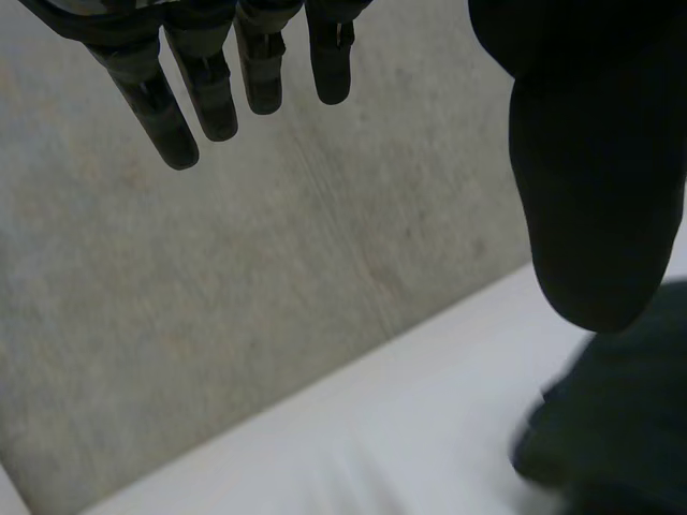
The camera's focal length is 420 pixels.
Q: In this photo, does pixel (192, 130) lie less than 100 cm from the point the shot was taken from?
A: yes
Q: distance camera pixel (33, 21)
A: 58.3 cm
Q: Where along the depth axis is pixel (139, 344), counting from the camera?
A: 61.0 cm
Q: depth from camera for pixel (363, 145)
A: 69.5 cm
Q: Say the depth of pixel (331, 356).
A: 67.9 cm
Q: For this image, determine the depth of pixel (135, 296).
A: 60.9 cm
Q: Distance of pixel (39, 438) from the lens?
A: 57.9 cm
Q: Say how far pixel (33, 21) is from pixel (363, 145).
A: 49.8 cm
